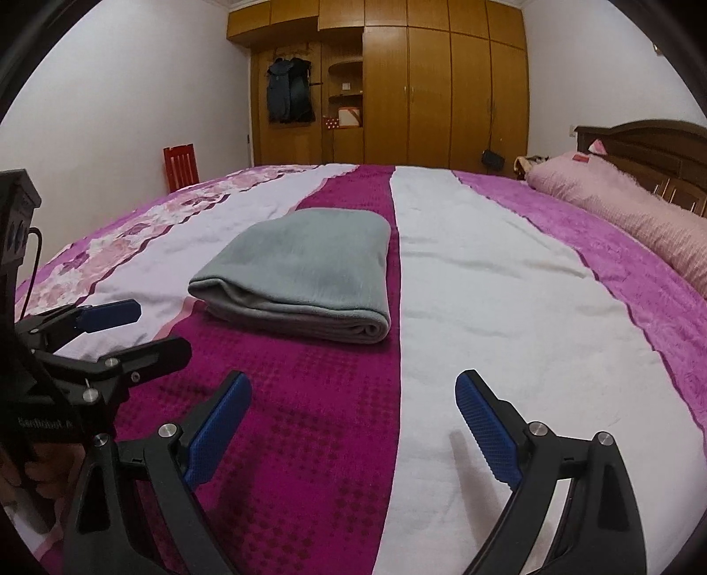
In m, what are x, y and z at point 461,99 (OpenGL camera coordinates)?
(1.013, 1.840, -1.889)

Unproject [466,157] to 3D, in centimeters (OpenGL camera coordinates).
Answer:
(108.1, 133.1, -219.3)

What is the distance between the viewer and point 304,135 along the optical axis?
107.97 inches

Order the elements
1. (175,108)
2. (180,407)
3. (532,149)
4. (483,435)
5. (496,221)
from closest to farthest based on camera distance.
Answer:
(483,435)
(180,407)
(496,221)
(175,108)
(532,149)

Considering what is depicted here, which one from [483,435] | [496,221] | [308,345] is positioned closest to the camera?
[483,435]

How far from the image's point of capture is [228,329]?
18.7 centimetres

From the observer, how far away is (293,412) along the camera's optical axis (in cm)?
13.1

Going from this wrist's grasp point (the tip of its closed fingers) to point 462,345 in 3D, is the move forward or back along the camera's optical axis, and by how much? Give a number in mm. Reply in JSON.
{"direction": "forward", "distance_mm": 45}

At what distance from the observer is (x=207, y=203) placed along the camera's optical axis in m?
0.54

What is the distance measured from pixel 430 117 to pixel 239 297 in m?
2.62

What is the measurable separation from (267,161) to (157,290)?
10.924 ft

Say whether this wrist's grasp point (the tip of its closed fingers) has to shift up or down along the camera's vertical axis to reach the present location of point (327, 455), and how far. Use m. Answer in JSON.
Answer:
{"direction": "down", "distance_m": 0.037}

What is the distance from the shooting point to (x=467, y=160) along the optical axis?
2208 millimetres

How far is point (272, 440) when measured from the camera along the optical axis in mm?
116

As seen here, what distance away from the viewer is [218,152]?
88.71 inches

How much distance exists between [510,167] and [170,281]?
288.0 cm

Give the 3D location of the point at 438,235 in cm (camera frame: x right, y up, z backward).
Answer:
(11.7, 8.4, -35.3)

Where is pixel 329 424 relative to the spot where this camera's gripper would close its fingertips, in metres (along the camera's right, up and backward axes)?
(-0.013, -0.027, 0.004)

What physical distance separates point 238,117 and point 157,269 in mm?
3170

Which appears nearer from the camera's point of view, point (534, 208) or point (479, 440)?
point (479, 440)

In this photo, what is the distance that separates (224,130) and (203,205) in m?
2.54

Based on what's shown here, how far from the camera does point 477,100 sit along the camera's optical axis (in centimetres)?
186.5

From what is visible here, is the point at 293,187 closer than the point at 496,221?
No

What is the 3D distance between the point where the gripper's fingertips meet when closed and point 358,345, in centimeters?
4.9

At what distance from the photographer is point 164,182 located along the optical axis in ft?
5.31

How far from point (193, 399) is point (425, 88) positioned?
9.008ft

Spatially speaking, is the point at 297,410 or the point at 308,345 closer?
the point at 297,410
